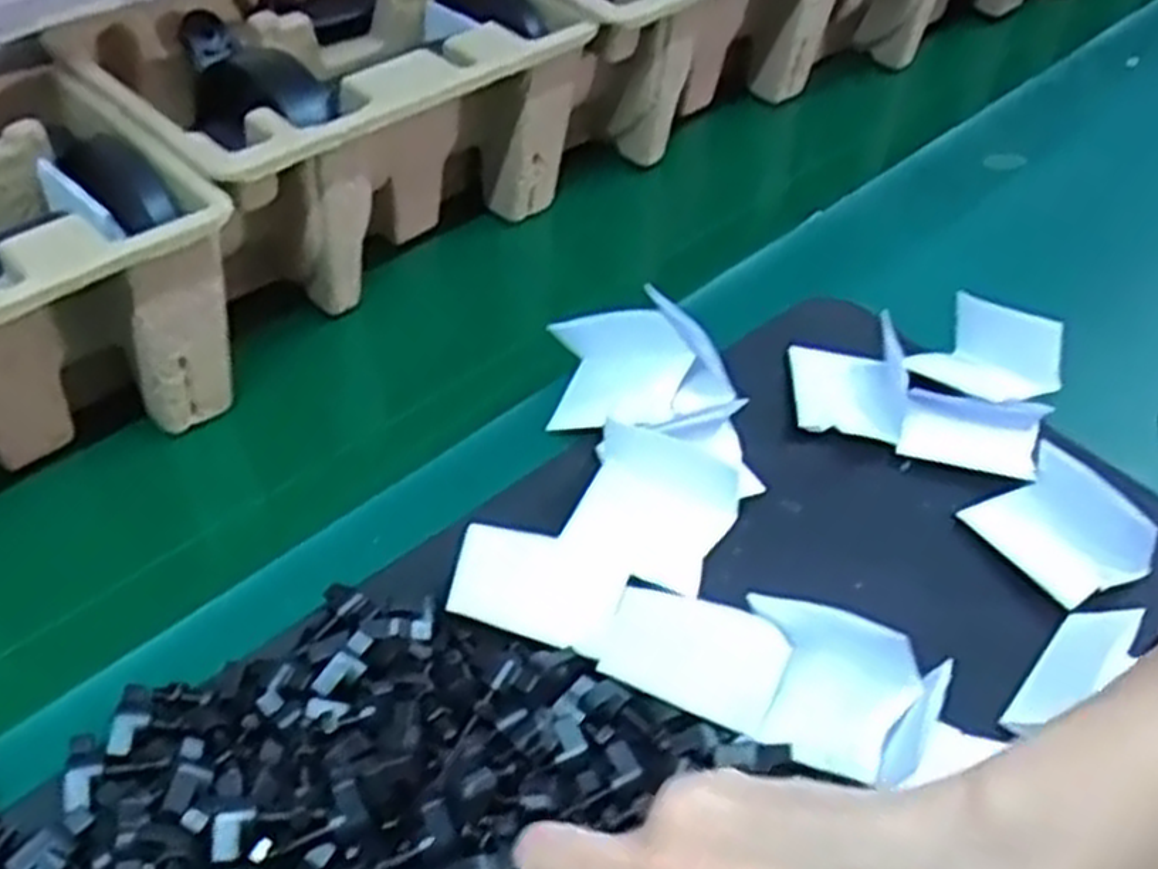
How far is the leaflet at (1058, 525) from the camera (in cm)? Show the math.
Endpoints: (957, 513), (1157, 539)
Real size: about 8.1 cm
Size in pixels = sqrt((1157 - 957)^2 + (539 - 513)^2) = 202 px
Focal length: about 1070 px
Depth = focal length * real size / size in pixels = 1070 * 8.1 / 202 = 42.9 cm
